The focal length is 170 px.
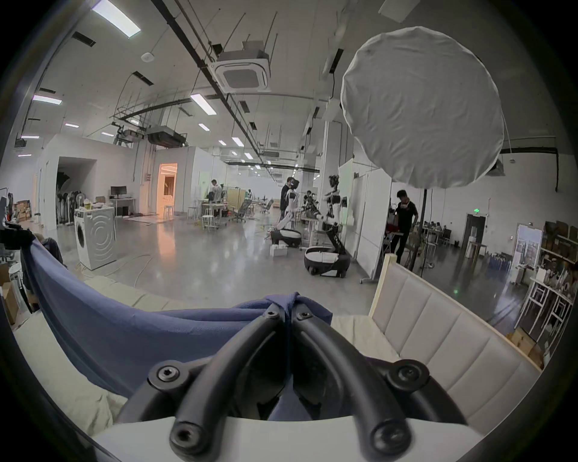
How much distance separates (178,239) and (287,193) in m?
2.83

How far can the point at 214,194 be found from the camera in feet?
18.39

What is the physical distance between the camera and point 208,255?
2933 millimetres

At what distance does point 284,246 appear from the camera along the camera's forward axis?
3.39 metres

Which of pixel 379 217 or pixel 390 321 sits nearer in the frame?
pixel 390 321

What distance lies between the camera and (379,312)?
2.590 feet

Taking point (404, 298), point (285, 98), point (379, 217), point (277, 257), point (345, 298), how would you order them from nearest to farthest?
1. point (404, 298)
2. point (345, 298)
3. point (379, 217)
4. point (277, 257)
5. point (285, 98)

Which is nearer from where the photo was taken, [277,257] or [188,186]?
[277,257]

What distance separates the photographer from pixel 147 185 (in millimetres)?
5480

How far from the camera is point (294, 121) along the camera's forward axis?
6.18m

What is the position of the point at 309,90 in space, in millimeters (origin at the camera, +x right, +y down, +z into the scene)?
(648, -4607, 4336)

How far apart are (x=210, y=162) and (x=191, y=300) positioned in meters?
6.87

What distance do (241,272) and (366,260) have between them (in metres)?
2.06

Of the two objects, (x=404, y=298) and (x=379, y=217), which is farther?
(x=379, y=217)

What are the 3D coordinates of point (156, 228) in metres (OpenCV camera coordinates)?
(-4.001, -0.078, 4.131)

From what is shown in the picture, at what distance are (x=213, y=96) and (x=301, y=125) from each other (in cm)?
416.0

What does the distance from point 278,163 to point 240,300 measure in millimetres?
6598

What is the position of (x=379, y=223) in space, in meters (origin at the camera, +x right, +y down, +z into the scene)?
(1.370, -0.122, 2.367)

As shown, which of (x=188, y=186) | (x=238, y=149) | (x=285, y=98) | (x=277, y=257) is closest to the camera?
(x=277, y=257)

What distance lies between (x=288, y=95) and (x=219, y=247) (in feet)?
18.14

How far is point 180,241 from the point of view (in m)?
3.43

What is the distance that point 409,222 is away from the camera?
3.10 meters

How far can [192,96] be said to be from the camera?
271.6 cm
